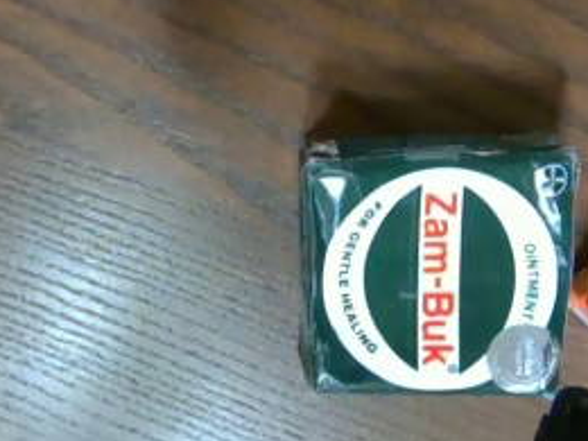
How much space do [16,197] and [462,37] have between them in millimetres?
128

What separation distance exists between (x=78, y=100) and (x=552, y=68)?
125 mm

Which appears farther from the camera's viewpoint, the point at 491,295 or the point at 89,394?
the point at 89,394

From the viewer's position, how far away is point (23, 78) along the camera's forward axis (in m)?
0.192

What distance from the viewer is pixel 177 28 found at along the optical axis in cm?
19.1

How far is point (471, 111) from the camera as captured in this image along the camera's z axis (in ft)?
0.657

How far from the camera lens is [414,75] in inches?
7.76

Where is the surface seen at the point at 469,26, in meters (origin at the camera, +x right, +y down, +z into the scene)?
(0.044, -0.050, 0.195)

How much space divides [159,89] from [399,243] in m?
0.074

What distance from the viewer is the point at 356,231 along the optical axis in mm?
180

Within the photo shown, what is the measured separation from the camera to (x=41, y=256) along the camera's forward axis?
0.672ft

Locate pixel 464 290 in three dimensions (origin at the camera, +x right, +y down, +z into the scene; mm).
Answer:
(40, 16, 185)

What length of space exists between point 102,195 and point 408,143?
0.083 metres

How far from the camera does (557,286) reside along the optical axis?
186mm

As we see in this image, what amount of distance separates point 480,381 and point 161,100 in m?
0.107

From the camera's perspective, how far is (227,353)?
21.5 centimetres

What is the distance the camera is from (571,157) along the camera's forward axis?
179 millimetres

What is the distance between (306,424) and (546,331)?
0.073 m

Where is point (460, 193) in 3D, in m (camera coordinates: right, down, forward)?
(0.038, -0.007, 0.179)

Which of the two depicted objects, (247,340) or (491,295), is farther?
(247,340)

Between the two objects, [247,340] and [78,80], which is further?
[247,340]
